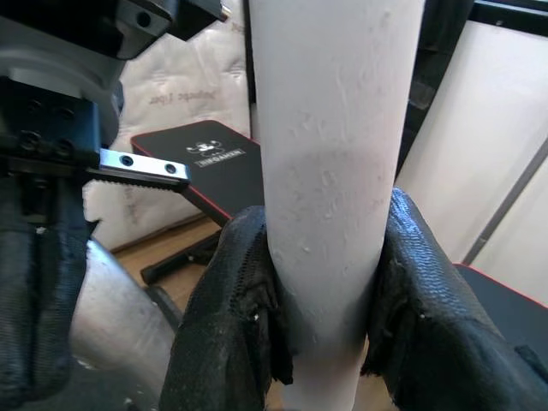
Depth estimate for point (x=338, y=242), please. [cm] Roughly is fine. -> Roughly 6 centimetres.
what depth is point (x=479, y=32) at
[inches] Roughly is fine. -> About 32 inches from the camera.
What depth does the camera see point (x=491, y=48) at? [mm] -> Its depth is about 823 millimetres.
